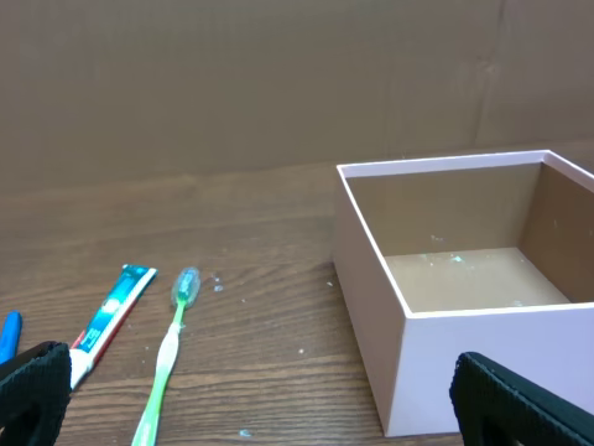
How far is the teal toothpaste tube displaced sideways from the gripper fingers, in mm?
left: 127 mm
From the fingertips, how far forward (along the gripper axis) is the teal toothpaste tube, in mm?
about 156 mm
